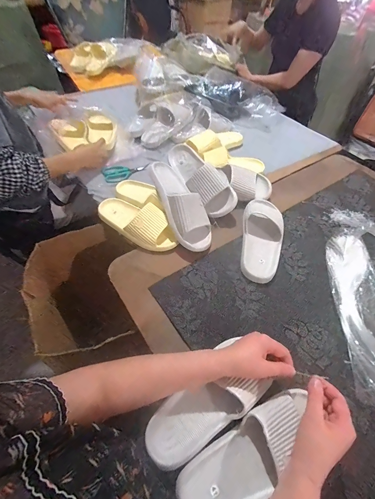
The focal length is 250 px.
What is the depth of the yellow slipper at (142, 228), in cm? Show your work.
Opposite edges: (106, 199), (176, 246)
True size parallel to the image plane ≈ 21.9 cm
Size in pixels = √((176 − 106)² + (246 − 199)²) = 84 px
Distance = focal length × true size ÷ size in pixels = 250 × 21.9 ÷ 84 = 65.2 cm
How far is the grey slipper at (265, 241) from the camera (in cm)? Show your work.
Opposite edges: (265, 200), (259, 284)
True size parallel to the image plane ≈ 21.9 cm
Size in pixels = √((265 − 259)² + (284 − 200)²) = 84 px
Distance = focal length × true size ÷ size in pixels = 250 × 21.9 ÷ 84 = 65.2 cm
